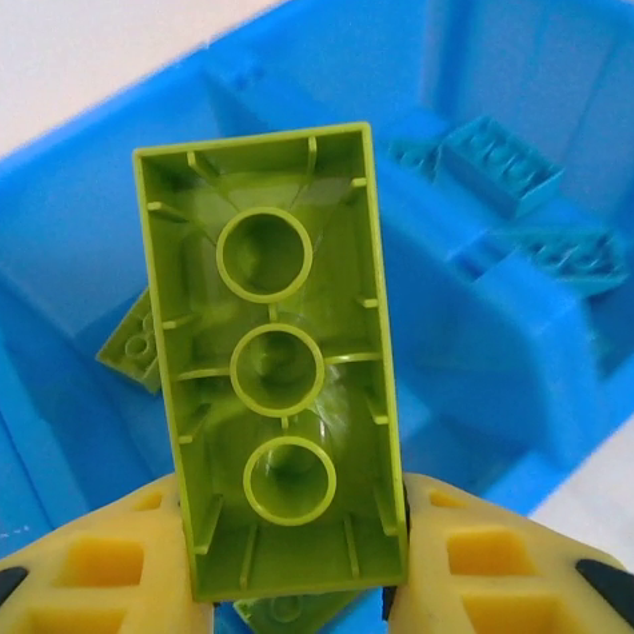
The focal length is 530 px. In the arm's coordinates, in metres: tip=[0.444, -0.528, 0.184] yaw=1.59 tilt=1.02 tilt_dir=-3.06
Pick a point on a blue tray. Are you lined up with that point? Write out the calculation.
Blue tray: pixel (507, 379)
Spot straight below the gripper: (301, 508)
Error right in the image ≈ 0.063 m
Error up in the image ≈ 0.056 m
Image right, in the arm's axes = (cos(yaw), sin(yaw)) = (cos(1.59), sin(1.59)) = (-0.019, 1.000)
Image up, in the arm's axes = (-sin(yaw), cos(yaw)) = (-1.000, -0.019)
Move = error right × image right + error up × image up = 0.063 × (-0.019, 1.000) + 0.056 × (-1.000, -0.019) = (-0.057, 0.062) m
Goal = tip + move = (0.444, -0.528) + (-0.057, 0.062) = (0.387, -0.466) m
Distance to move = √((-0.057)² + 0.062²) = 0.084 m
Lined up (within 0.02 m)? 0.084 ≥ 0.02, so no
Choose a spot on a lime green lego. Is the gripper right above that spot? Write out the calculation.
Lime green lego: pixel (271, 354)
Spot straight below the gripper: (301, 508)
Error right in the image ≈ -0.003 m
Error up in the image ≈ 0.019 m
Image right, in the arm's axes = (cos(yaw), sin(yaw)) = (cos(1.59), sin(1.59)) = (-0.019, 1.000)
Image up, in the arm's axes = (-sin(yaw), cos(yaw)) = (-1.000, -0.019)
Move = error right × image right + error up × image up = -0.003 × (-0.019, 1.000) + 0.019 × (-1.000, -0.019) = (-0.019, -0.003) m
Goal = tip + move = (0.444, -0.528) + (-0.019, -0.003) = (0.425, -0.531) m
Distance to move = √((-0.019)² + (-0.003)²) = 0.019 m
Lined up (within 0.02 m)? 0.019 < 0.02, so yes
